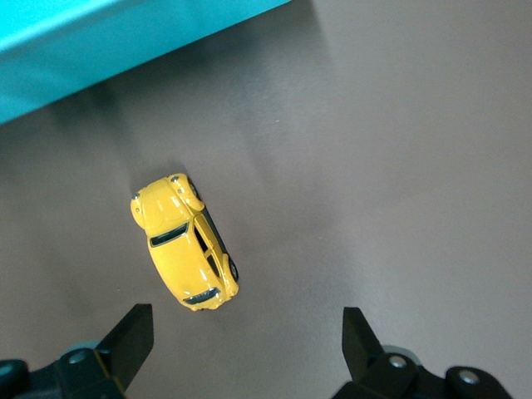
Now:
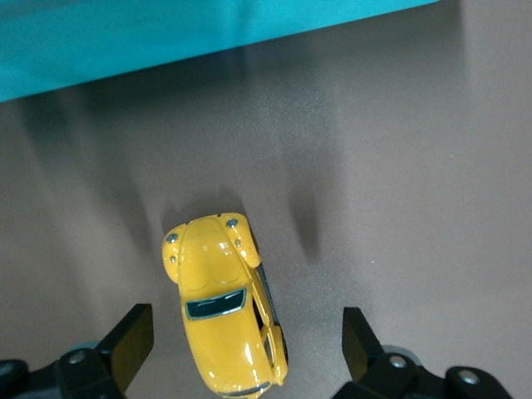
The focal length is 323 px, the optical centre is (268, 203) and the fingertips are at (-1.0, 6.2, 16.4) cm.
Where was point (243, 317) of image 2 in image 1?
[187, 240]
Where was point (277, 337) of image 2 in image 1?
[223, 259]
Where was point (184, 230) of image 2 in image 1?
[144, 190]
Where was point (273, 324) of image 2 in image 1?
[221, 251]
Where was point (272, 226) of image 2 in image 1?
[209, 180]
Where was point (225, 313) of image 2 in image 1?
[174, 238]
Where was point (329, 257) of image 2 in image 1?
[255, 198]
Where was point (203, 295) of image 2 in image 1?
[160, 231]
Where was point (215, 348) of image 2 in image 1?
[172, 265]
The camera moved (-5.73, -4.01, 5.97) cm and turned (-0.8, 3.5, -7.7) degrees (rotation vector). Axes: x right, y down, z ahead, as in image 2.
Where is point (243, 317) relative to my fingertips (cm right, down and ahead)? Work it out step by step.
Same point in image 1: (187, 240)
Lens distortion: small
Corrected for the turn = (187, 240) rotated by (0.8, -3.5, 7.7) degrees = (162, 223)
Parallax in y = 223 - 317 = -94 px
Pixels from centre = 223 - 203 = 20 px
Depth = (focal length * move down - pixels from centre * move ahead) / parallax = (323 * (-4.01) - 20 * 5.97) / (-94) = (-1295.23 - 119.4) / (-94) = -1414.63 / (-94) = 15.0 cm
Right of the camera = (x - centre x) * depth / focal length = (243 - 268) * 15.0 / 323 = -1.2 cm
Down from the camera = (y - centre y) * depth / focal length = (317 - 203) * 15.0 / 323 = 5.3 cm
Offset = (right, down, depth) - fingertips = (-1.2, 5.3, 15.0) - (-1.0, 6.2, 16.4) = (-0.2, -0.9, -1.4) cm
Between the fingers? yes
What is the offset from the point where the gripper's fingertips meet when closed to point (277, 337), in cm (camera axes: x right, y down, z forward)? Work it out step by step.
Same point in image 1: (223, 259)
Lens distortion: small
Corrected for the turn = (223, 259) rotated by (0.8, -3.5, 7.7) degrees = (196, 247)
Parallax in y = 247 - 337 = -90 px
Pixels from centre = 247 - 203 = 44 px
Depth = (focal length * move down - pixels from centre * move ahead) / parallax = (323 * (-4.01) - 44 * 5.97) / (-90) = (-1295.23 - 262.68) / (-90) = -1557.91 / (-90) = 17.3 cm
Right of the camera = (x - centre x) * depth / focal length = (277 - 268) * 17.3 / 323 = 0.5 cm
Down from the camera = (y - centre y) * depth / focal length = (337 - 203) * 17.3 / 323 = 7.2 cm
Offset = (right, down, depth) - fingertips = (0.5, 7.2, 17.3) - (-1.0, 6.2, 16.4) = (1.5, 1.0, 0.9) cm
Between the fingers? maybe
